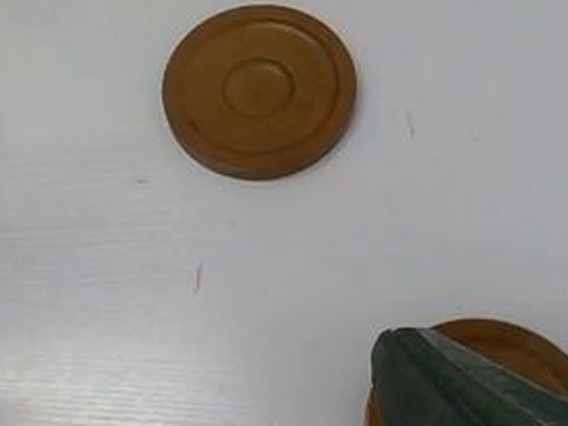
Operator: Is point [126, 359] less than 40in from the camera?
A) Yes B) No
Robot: A
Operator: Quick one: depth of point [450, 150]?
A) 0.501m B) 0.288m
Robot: A
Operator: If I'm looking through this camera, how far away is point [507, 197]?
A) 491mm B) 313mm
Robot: A
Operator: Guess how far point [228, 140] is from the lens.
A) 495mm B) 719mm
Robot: A
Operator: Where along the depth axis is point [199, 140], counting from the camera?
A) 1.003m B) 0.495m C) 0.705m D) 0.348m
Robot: B
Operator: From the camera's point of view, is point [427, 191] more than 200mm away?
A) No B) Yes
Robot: B
